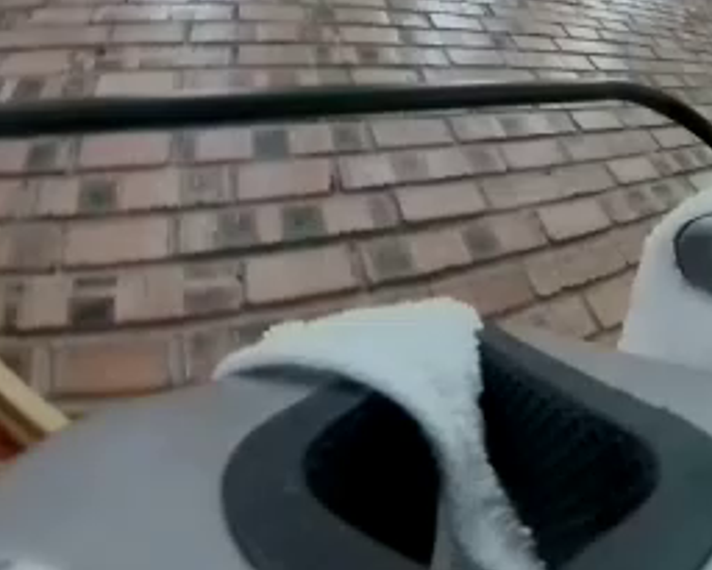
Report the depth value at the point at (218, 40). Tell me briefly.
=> I'd estimate 58.4 centimetres.
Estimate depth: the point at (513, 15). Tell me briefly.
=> 76.7 centimetres.
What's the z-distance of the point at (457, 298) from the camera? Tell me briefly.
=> Estimated at 46.1 centimetres.
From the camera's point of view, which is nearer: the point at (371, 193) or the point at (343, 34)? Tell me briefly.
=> Closer: the point at (371, 193)
